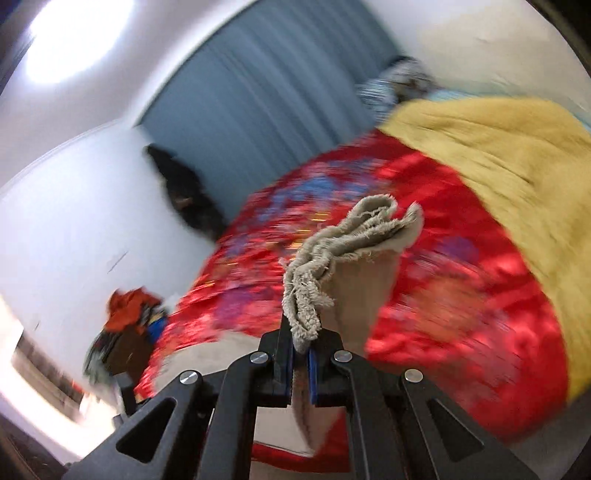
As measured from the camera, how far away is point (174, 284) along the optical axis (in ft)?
7.751

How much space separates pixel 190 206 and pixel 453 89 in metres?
2.829

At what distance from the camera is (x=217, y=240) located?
3089 mm

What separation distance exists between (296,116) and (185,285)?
91.47 inches

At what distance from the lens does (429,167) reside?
23.47 inches

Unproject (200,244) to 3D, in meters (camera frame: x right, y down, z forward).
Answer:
(-1.316, -0.118, 2.894)

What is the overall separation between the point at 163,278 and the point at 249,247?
72.51 inches

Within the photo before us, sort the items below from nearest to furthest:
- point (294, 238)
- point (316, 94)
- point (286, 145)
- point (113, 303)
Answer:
point (294, 238) → point (113, 303) → point (316, 94) → point (286, 145)

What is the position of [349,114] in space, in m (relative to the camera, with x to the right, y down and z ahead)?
(0.539, -1.407, 1.953)

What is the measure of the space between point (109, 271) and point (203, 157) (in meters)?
1.812

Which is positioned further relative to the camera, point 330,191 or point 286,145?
point 286,145

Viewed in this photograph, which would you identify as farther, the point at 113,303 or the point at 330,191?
the point at 113,303

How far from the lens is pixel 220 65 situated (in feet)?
5.891

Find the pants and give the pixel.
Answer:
[342,239]

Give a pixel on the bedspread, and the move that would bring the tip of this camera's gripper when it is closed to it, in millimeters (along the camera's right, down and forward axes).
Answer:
(461, 295), offset (256, 29, 153)

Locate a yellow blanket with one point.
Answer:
(516, 148)

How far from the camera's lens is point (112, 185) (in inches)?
73.74

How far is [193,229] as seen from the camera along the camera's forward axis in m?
2.855

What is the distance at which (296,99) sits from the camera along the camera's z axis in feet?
6.633

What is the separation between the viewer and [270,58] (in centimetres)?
173.0
